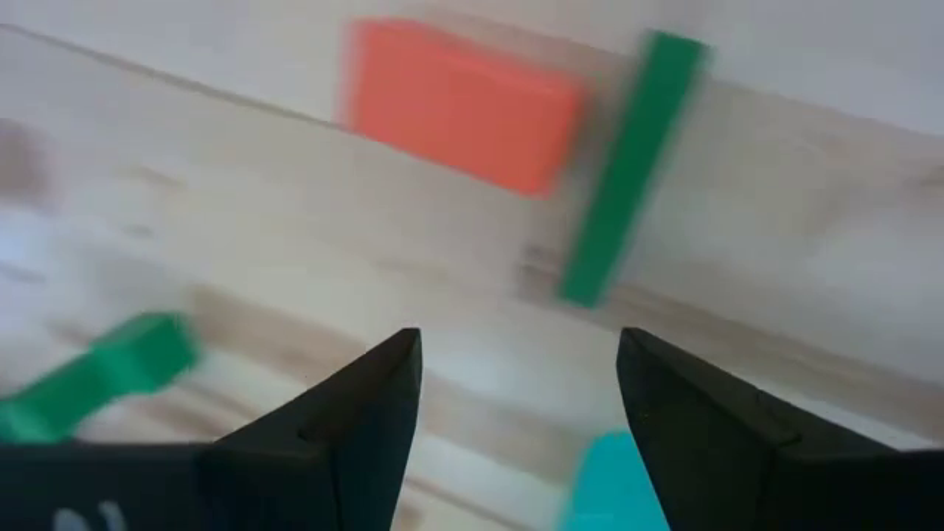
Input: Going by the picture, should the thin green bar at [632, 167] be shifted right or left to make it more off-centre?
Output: Right.
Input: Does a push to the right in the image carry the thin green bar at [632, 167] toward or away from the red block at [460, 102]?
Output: Away from.
